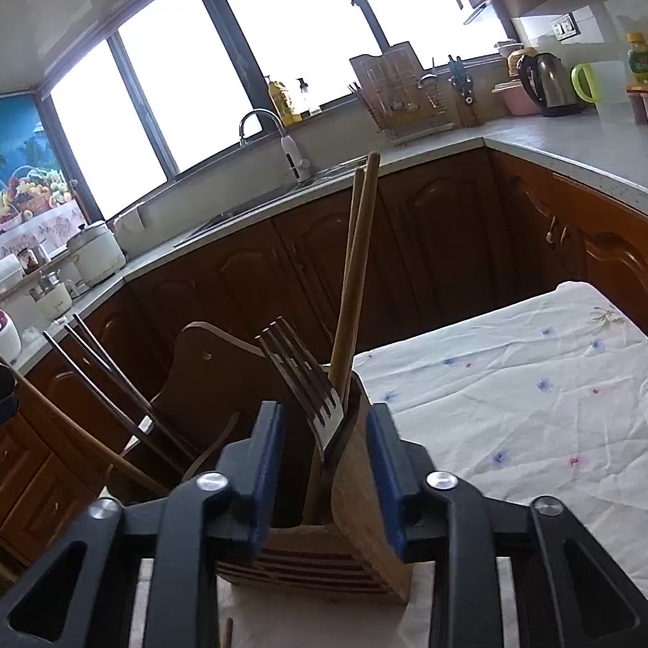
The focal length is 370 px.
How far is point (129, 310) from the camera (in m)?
1.363
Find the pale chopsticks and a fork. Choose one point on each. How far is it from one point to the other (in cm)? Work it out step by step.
Pale chopsticks: pixel (354, 278), depth ≈ 13.9 cm
Fork: pixel (304, 379), depth ≈ 12.9 cm
Difference across the image ≈ 4.1 cm
Depth difference = 13.9 − 12.9 = 1.0 cm
Straight-line distance = √(difference across the image² + depth difference²) = √(4.1² + 1.0²) = 4.2 cm
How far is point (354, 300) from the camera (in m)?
0.141
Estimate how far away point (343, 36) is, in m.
1.368
